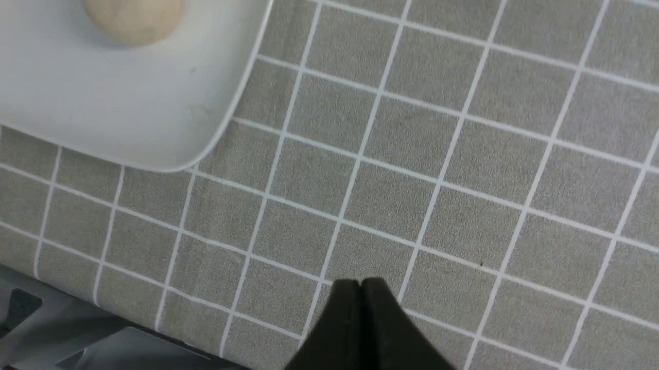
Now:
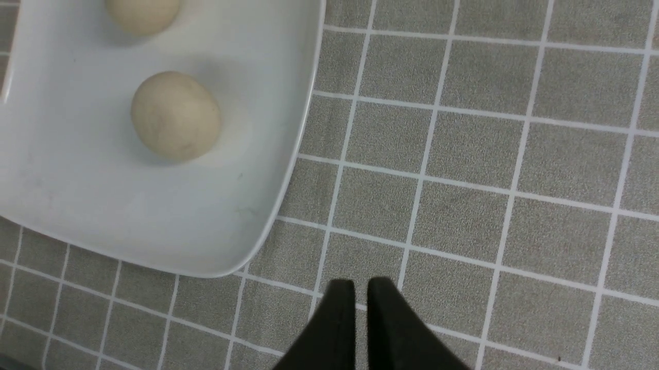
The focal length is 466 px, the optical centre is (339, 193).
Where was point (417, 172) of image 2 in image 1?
[376, 87]
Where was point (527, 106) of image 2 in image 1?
[490, 32]
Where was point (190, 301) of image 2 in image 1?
[136, 193]
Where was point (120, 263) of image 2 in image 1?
[60, 149]
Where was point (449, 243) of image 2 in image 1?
[399, 158]
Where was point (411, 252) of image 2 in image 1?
[362, 162]
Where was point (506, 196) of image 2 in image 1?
[457, 118]
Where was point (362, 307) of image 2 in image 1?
[311, 211]
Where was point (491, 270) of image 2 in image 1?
[433, 184]
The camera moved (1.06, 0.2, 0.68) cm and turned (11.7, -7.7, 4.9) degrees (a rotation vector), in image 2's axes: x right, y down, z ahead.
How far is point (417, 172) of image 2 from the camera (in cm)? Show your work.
Same point in image 1: (376, 87)
Lens distortion: small
Corrected for the turn = (376, 87) rotated by (-11.7, 7.7, -4.9) degrees = (433, 178)
Disparity in x = 433 - 417 = 16 px
Pixels from centre = 433 - 339 = 94 px
Depth = (focal length * move right - pixels from centre * move ahead) / disparity = (466 * 1.06 - 94 * 0.68) / 16 = (493.96 - 63.92) / 16 = 430.04 / 16 = 26.9 cm
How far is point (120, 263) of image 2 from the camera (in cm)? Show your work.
Same point in image 1: (60, 149)
Lens distortion: small
Corrected for the turn = (60, 149) rotated by (-11.7, 7.7, -4.9) degrees = (139, 264)
Disparity in x = 139 - 120 = 19 px
Pixels from centre = 139 - 339 = -200 px
Depth = (focal length * move right - pixels from centre * move ahead) / disparity = (466 * 1.06 - (-200) * 0.68) / 19 = (493.96 - (-136)) / 19 = 629.96 / 19 = 33.2 cm
